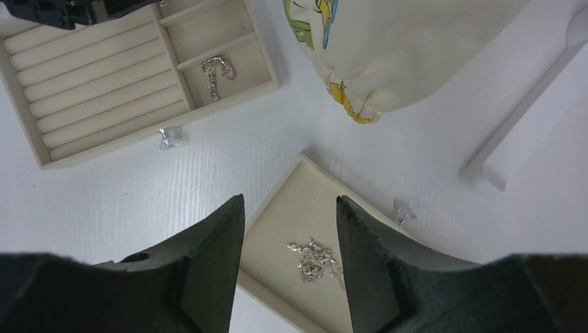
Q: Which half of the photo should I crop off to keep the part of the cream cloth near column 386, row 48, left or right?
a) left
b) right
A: a) left
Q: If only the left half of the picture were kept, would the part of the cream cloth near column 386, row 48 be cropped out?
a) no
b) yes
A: b) yes
